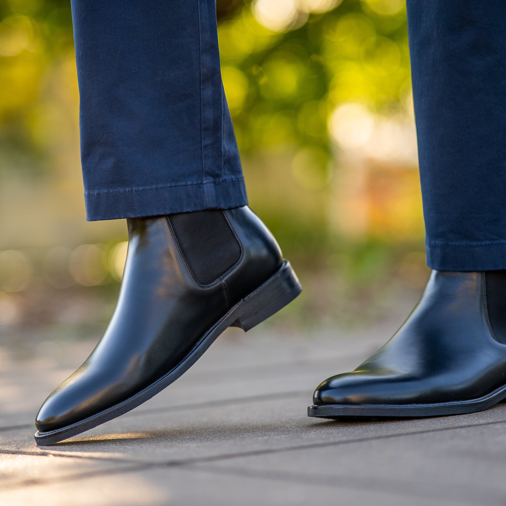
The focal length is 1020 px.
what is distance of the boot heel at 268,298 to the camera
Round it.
About 98 cm from the camera.
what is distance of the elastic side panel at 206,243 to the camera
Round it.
About 94 cm from the camera.
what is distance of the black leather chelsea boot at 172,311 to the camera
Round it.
About 91 cm from the camera.
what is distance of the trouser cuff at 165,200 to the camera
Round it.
About 90 cm from the camera.
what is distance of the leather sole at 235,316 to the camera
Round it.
About 96 cm from the camera.
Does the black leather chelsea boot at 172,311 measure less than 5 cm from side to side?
no
